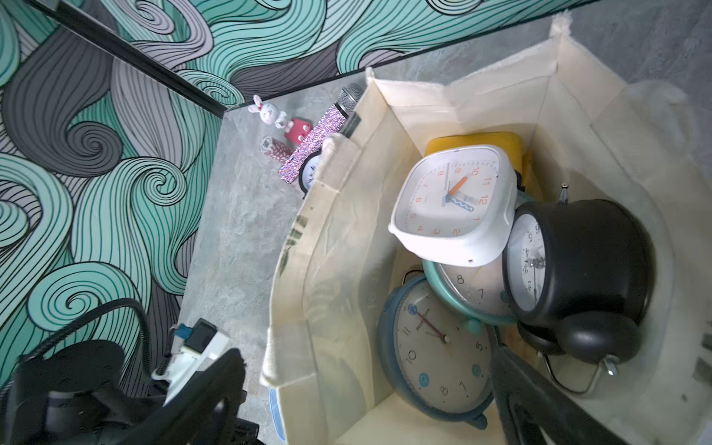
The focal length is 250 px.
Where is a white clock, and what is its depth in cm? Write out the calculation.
Location: (453, 210)
Edge pixels: (440, 262), (472, 146)
Apparent span = sqrt((472 - 440)^2 + (262 - 146)^2) = 120 px
Actual span: about 9.9 cm
Depth = focal length * actual span / apparent span = 250 * 9.9 / 120 = 20.6 cm
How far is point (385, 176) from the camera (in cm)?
26.6
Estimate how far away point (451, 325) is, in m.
0.253
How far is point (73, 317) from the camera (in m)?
0.552
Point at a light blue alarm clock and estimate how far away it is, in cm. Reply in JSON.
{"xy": [434, 356], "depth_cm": 23.6}
